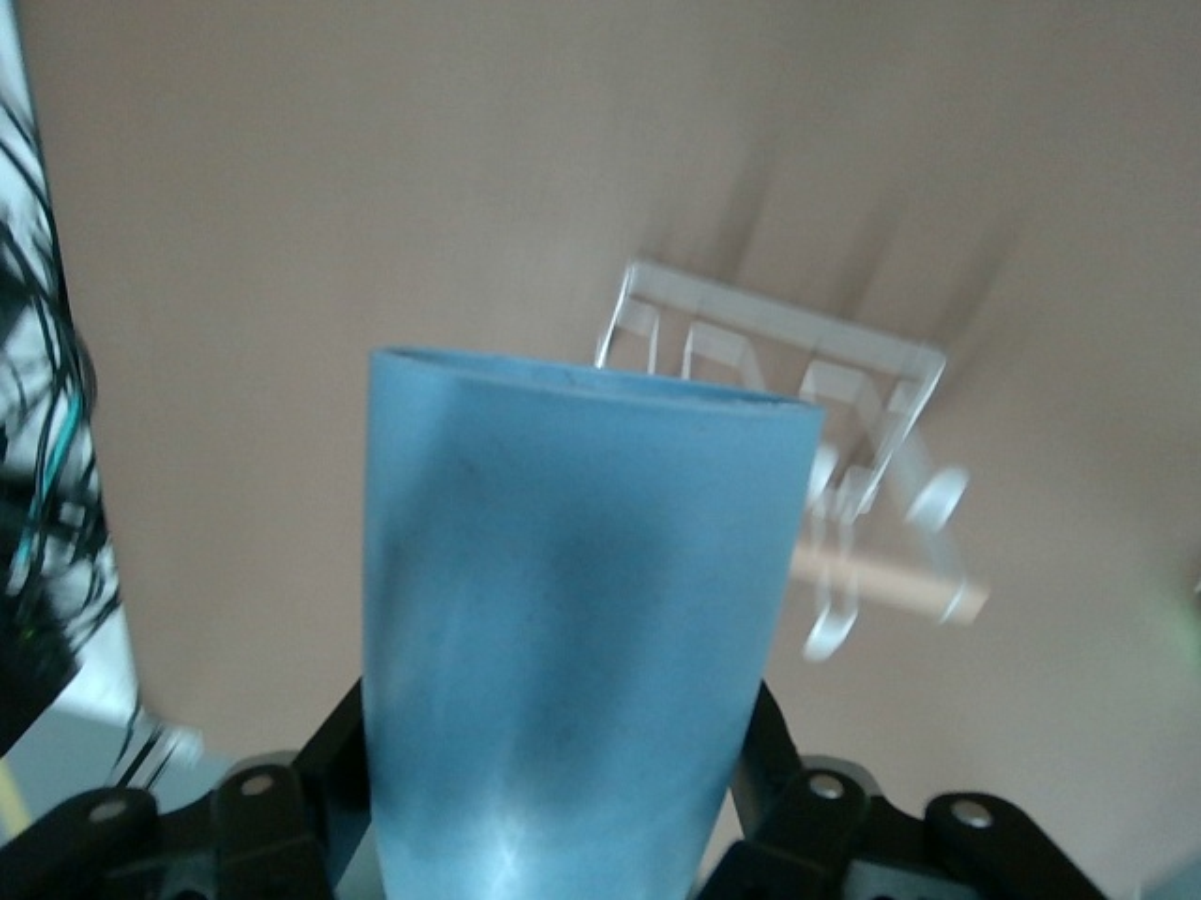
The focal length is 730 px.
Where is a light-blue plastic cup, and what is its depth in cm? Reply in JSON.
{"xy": [582, 529], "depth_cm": 10.4}
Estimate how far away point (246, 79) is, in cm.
45.3
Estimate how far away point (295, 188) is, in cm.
48.8
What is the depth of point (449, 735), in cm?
11.7
